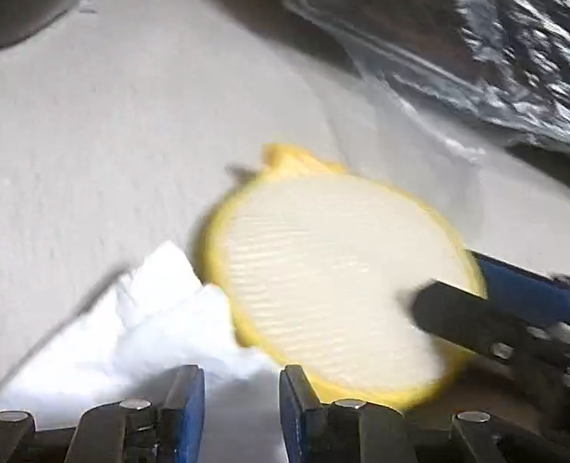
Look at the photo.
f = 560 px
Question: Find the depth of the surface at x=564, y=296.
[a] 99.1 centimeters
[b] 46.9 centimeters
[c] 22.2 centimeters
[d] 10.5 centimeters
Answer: [c] 22.2 centimeters

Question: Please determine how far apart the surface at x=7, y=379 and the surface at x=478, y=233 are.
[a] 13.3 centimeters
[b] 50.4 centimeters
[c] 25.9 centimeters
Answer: [c] 25.9 centimeters

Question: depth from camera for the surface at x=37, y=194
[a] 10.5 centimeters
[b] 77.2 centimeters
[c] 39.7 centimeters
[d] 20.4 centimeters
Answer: [d] 20.4 centimeters

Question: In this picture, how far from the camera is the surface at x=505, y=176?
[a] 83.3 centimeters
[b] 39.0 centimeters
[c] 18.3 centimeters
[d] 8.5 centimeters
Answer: [b] 39.0 centimeters

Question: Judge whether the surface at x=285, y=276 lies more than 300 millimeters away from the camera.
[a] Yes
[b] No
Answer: [b] No

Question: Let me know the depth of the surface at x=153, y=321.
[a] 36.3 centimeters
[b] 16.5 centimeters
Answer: [b] 16.5 centimeters

